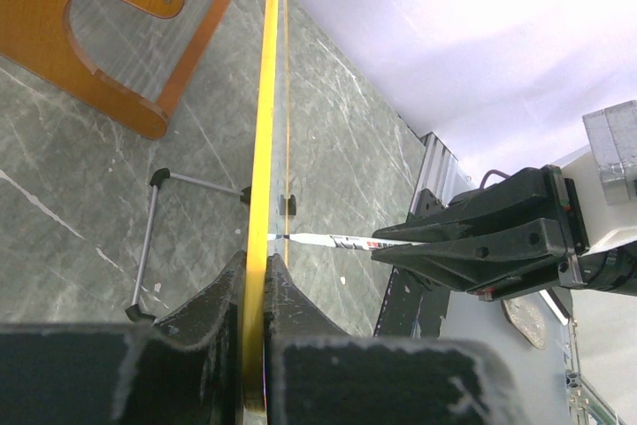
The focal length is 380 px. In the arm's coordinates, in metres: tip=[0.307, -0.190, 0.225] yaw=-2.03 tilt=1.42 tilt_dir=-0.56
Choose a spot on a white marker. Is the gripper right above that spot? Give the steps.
White marker: at (349, 243)
Where the gripper would land: (117, 340)
Error right in the image ≈ 0.127 m
Error up in the image ≈ 0.068 m
Image right, in the arm's axes = (cos(yaw), sin(yaw)) = (cos(-2.03), sin(-2.03)) = (-0.443, -0.896)
Image up, in the arm's axes = (-sin(yaw), cos(yaw)) = (0.896, -0.443)
Move = error right * image right + error up * image up = 0.127 * (-0.443, -0.896) + 0.068 * (0.896, -0.443) = (0.005, -0.144) m
Target = tip + move = (0.307, -0.190) + (0.005, -0.144) = (0.312, -0.334) m
Length of the move = sqrt(0.005^2 + (-0.144)^2) = 0.144 m
Lined up (within 0.02 m)? 0.144 >= 0.02, so no
